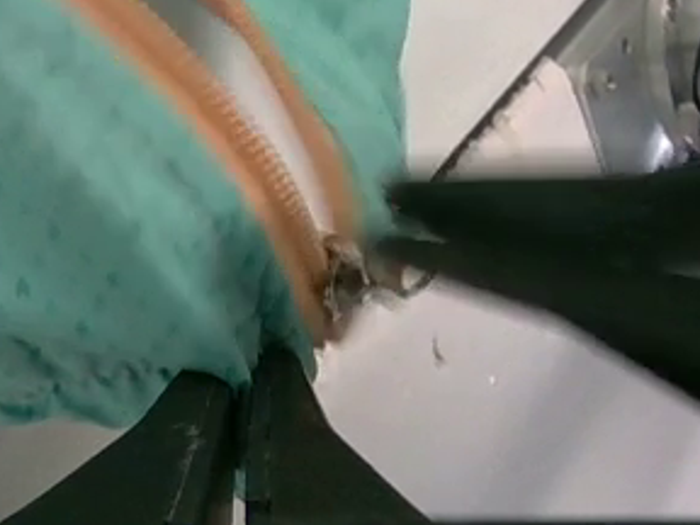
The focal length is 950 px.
Query: Does the camera see the spot at pixel (319, 268) at a greater distance than the spot at pixel (599, 288)?
Result: yep
Query: What is the depth value of the spot at pixel (465, 443)? Answer in a sentence.
Result: The image puts the spot at pixel (465, 443) at a depth of 315 mm.
Query: what is distance of the spot at pixel (154, 382) to the camera
Answer in a sentence.
Result: The spot at pixel (154, 382) appears at a camera distance of 134 mm.
Query: Give me the depth of the spot at pixel (676, 202). Answer in a sentence.
Result: Along the camera's viewing axis, the spot at pixel (676, 202) is 107 mm out.
Query: How far off is the spot at pixel (599, 288) from the spot at pixel (154, 382)? Answer in a sentence.
Result: Going straight from the spot at pixel (154, 382) to the spot at pixel (599, 288) covers 63 mm.
Query: How far is it from the spot at pixel (676, 202) over to the spot at pixel (32, 292)? Answer in a sentence.
Result: Going straight from the spot at pixel (676, 202) to the spot at pixel (32, 292) covers 80 mm.
Query: Give the depth of the spot at pixel (32, 292) relative to the camera. Answer in a sentence.
Result: The camera sees the spot at pixel (32, 292) at a depth of 124 mm.
